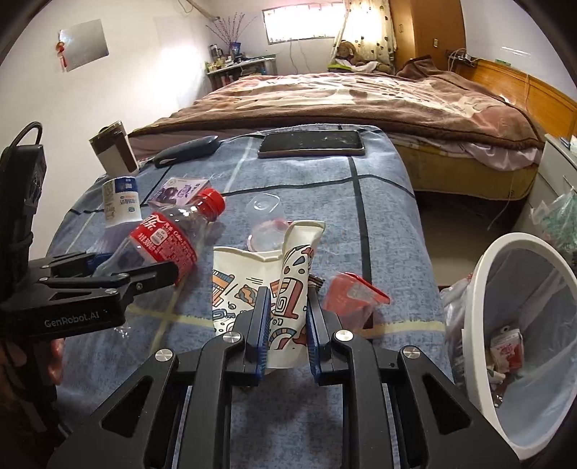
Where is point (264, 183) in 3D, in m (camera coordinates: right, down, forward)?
(-0.022, -0.067, 0.260)

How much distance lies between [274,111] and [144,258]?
652 millimetres

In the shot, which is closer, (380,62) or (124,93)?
(124,93)

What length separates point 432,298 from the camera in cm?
12.9

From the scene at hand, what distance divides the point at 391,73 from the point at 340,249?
264.3 centimetres

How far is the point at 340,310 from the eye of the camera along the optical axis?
12.0 centimetres

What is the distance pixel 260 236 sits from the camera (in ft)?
0.655

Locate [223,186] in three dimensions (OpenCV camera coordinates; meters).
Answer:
(-0.076, -0.069, 0.276)

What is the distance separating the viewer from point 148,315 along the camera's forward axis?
16.2 cm

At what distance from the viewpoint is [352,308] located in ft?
0.393

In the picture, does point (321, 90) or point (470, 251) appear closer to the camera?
point (470, 251)

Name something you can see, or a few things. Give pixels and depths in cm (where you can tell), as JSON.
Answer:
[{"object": "red wrapper", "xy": [353, 292], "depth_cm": 12.0}, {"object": "bed", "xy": [361, 94], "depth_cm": 78.0}, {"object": "crushed patterned paper cup", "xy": [248, 276], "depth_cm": 14.4}, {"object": "white-rimmed trash bin", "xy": [480, 299]}]

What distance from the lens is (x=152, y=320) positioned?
158 mm

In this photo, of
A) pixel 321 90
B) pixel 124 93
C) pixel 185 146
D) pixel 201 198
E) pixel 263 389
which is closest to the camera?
pixel 263 389

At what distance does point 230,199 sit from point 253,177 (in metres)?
0.047

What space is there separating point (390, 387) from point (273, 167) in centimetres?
27.0

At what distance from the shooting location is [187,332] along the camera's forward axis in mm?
148

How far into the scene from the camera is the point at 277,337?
10.0 cm
